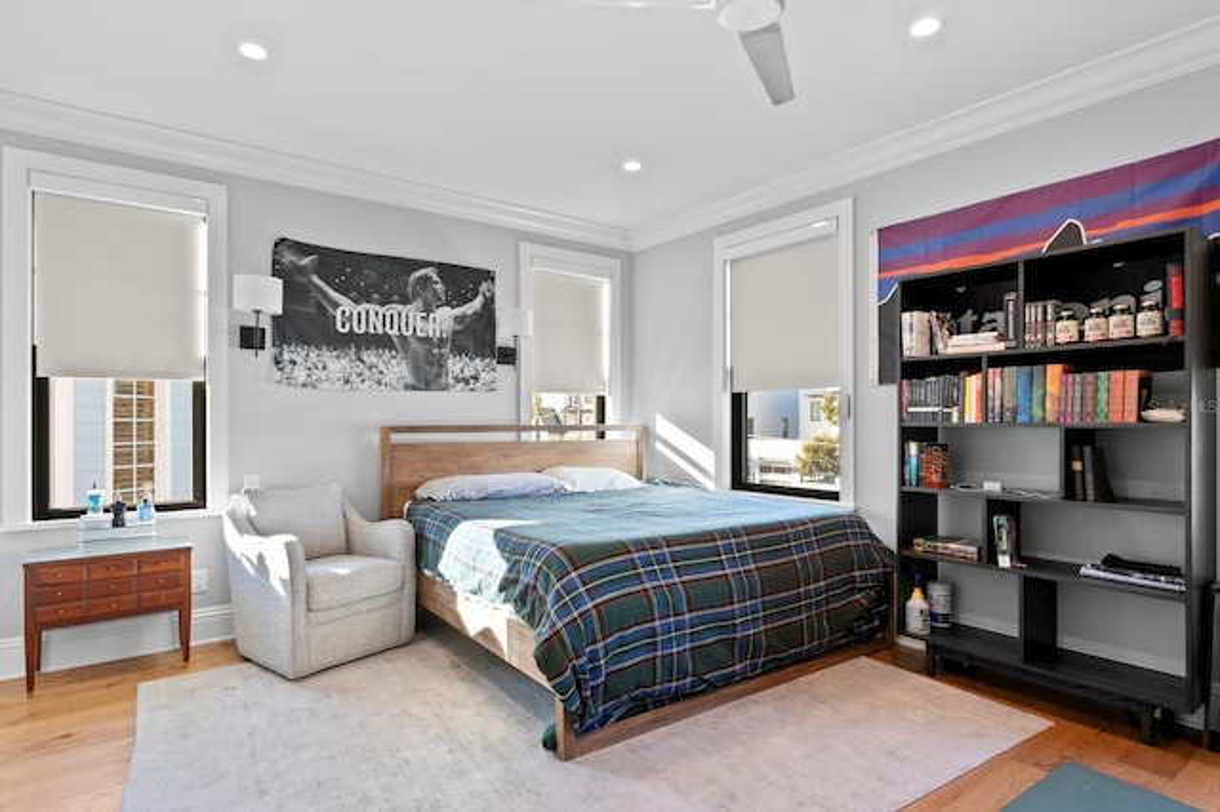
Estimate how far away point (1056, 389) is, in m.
2.910
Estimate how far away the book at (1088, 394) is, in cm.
280.3
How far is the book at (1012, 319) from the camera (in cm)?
307.7
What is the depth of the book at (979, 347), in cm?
317.0
